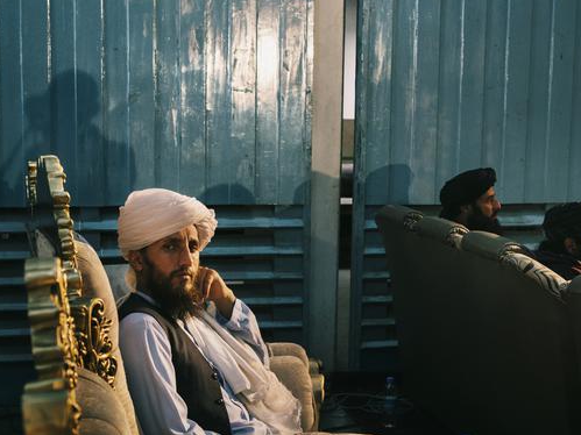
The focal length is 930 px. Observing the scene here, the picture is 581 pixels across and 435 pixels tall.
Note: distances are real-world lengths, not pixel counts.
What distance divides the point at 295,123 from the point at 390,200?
0.70 meters

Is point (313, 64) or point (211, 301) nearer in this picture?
point (211, 301)

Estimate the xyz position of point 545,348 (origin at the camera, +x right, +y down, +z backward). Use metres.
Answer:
(0.84, 0.43, -3.08)

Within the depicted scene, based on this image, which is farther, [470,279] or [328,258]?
[328,258]

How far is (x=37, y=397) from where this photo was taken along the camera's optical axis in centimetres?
101

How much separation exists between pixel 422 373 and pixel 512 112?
1713 millimetres

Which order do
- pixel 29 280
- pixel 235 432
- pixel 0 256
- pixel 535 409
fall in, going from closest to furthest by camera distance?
1. pixel 29 280
2. pixel 235 432
3. pixel 535 409
4. pixel 0 256

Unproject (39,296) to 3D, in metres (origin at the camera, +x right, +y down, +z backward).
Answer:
(-0.33, 0.10, -1.20)

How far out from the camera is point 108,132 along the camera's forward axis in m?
4.89

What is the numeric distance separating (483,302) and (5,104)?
2.66 m

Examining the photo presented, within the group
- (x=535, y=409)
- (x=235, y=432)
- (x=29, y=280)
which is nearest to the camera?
(x=29, y=280)

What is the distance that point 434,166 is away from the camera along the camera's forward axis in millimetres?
5289

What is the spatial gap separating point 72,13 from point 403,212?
1.98 metres

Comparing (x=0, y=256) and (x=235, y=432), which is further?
(x=0, y=256)

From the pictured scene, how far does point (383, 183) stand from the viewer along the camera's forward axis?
5.25m

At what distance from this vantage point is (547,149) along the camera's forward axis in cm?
541

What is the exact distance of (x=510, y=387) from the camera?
345 cm

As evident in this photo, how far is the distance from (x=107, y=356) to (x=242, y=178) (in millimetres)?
3175

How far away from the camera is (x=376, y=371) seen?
212 inches

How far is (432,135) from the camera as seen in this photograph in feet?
17.3

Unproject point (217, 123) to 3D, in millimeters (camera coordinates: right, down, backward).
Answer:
(-394, -502, -5007)

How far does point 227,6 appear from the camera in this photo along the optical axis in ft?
16.2

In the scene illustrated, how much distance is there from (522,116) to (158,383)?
3602 mm
